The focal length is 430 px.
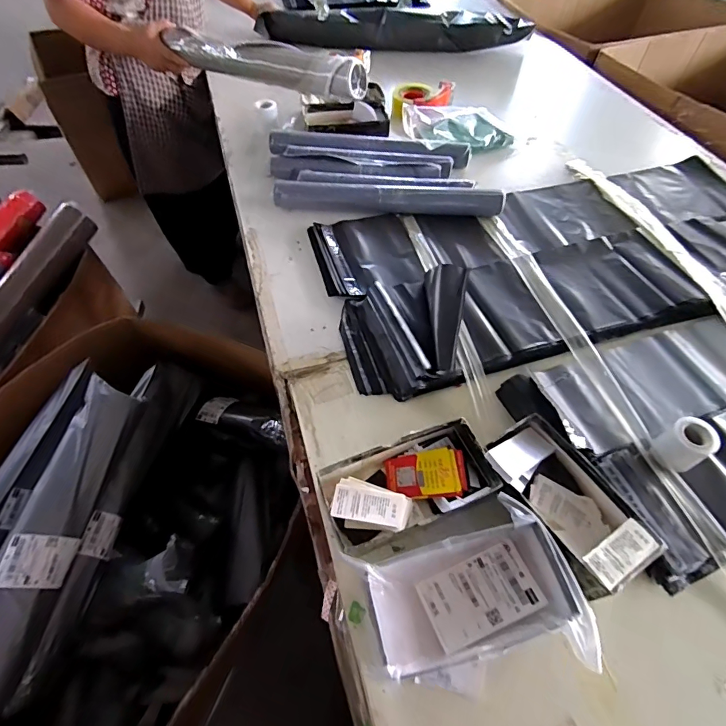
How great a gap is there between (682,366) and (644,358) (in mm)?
60

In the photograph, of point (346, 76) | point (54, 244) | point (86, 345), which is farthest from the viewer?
point (54, 244)

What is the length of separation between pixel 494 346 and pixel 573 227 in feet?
1.258

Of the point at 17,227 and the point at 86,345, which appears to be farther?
the point at 17,227

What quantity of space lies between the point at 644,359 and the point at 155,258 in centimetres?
176.2

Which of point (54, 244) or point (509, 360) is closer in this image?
point (509, 360)

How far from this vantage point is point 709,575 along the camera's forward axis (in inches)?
20.92

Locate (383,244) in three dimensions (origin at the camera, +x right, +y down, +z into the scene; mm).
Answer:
(40, -234, 856)

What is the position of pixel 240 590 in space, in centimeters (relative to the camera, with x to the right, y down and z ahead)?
(-24.6, 45.5, 86.5)

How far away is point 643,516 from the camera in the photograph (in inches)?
22.08

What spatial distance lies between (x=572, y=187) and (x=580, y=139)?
8.94 inches

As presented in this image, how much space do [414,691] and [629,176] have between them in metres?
1.110

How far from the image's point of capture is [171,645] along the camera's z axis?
72.2cm

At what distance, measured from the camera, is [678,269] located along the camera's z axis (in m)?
0.794

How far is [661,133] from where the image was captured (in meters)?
1.055

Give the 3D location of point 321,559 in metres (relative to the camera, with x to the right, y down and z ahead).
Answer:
(-0.052, 0.250, 0.552)

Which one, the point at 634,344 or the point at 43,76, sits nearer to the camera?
the point at 634,344

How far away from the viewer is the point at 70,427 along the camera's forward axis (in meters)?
0.793

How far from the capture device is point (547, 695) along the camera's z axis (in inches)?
18.27

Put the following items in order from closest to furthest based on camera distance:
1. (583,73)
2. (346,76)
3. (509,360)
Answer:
(509,360) < (346,76) < (583,73)

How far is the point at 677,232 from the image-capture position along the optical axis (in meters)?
0.855

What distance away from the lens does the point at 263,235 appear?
88.1 cm

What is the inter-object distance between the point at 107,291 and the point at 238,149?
57.4cm
